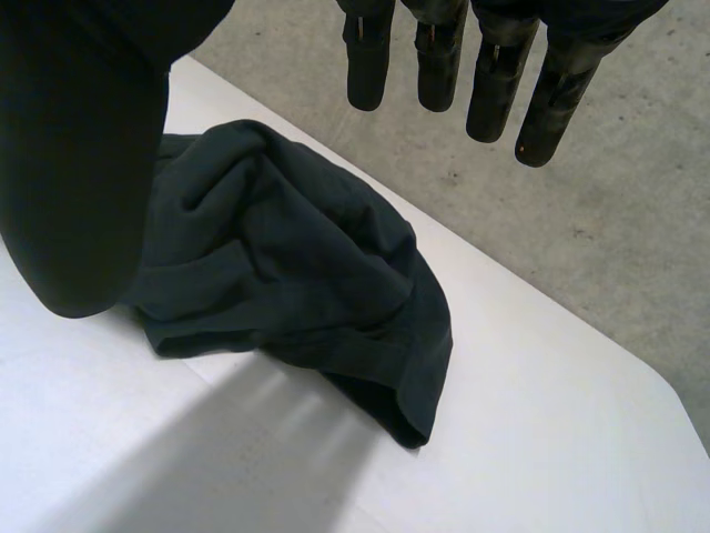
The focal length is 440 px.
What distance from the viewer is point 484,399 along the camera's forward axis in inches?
14.35

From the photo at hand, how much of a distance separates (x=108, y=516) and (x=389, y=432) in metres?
0.164

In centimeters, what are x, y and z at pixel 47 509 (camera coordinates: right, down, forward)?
(-11.6, 9.4, 16.5)

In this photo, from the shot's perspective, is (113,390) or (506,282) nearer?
(113,390)

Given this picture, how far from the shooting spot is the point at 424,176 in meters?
0.711

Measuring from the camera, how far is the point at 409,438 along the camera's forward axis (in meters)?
0.285

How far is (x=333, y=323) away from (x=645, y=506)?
31.2cm

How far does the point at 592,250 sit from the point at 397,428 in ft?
1.644

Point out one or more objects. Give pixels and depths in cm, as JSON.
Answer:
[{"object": "shorts", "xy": [288, 267], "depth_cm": 28.3}]

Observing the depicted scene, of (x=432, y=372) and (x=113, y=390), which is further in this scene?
(x=432, y=372)

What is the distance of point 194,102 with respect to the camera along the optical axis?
629 millimetres

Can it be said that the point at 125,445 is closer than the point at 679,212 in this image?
Yes

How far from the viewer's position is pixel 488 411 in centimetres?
35.3

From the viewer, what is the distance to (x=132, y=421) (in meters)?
0.207

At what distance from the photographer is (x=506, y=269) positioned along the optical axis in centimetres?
69.8

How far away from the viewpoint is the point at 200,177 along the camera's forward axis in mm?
258

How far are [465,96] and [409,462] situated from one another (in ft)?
1.805

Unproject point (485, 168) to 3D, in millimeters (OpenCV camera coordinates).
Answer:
(207, -146, 672)
